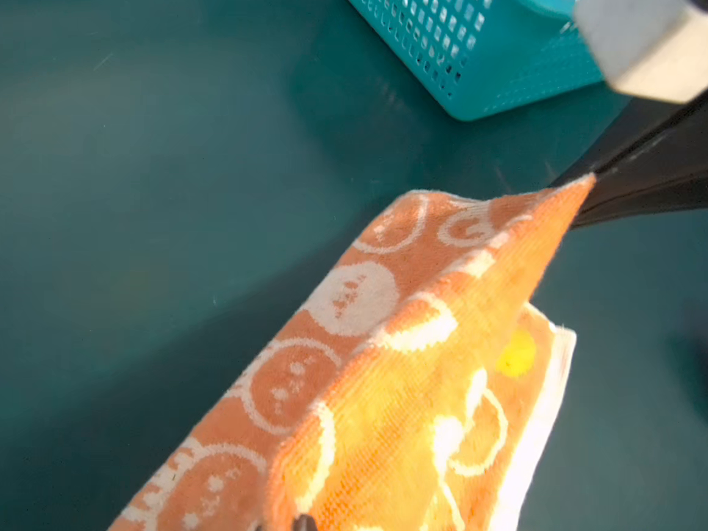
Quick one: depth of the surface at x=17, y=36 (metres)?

0.254

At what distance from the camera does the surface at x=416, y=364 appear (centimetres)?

15.4

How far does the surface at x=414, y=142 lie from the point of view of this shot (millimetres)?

333

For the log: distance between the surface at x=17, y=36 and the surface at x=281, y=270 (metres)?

0.243

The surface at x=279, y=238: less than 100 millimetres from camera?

No

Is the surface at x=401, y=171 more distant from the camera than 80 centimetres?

No

